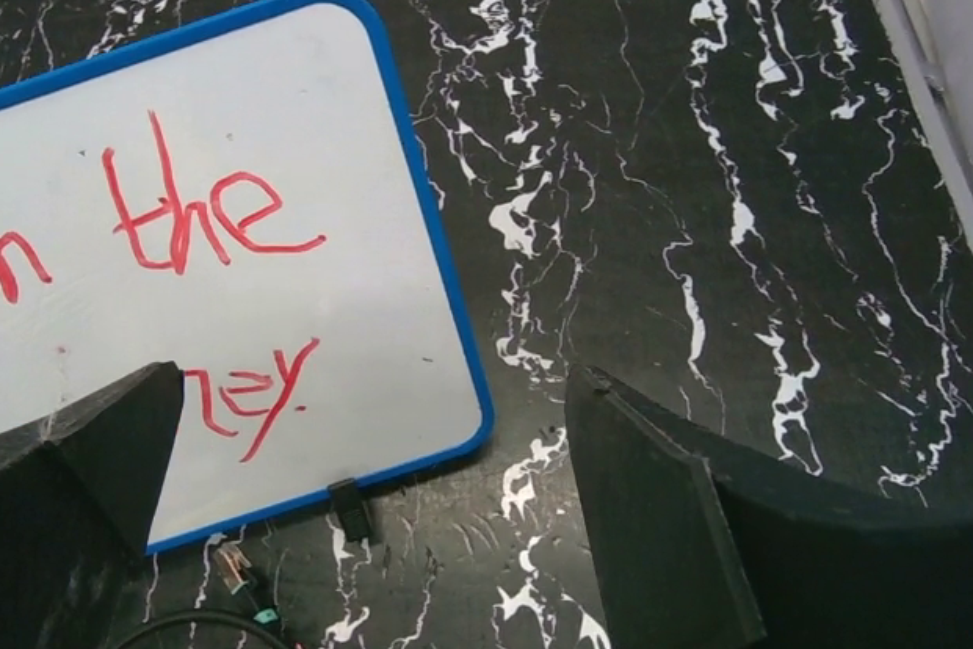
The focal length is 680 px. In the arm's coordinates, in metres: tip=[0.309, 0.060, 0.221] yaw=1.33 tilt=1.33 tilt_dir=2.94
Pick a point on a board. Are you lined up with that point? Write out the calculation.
Board: pixel (162, 206)
Where the gripper would land, going straight down: (452, 516)
Gap right in the image ~ -0.086 m
Gap up in the image ~ 0.088 m
Image right, in the arm's axes = (cos(yaw), sin(yaw)) = (cos(1.33), sin(1.33)) = (0.238, 0.971)
Image up, in the arm's axes = (-sin(yaw), cos(yaw)) = (-0.971, 0.238)
Move = gap right * image right + gap up * image up = -0.086 * (0.238, 0.971) + 0.088 * (-0.971, 0.238) = (-0.106, -0.063) m
Goal = tip + move = (0.309, 0.060) + (-0.106, -0.063) = (0.203, -0.003) m
Distance to move = sqrt((-0.106)**2 + (-0.063)**2) = 0.123 m
Lined up (within 0.02 m)? 0.123 >= 0.02, so no
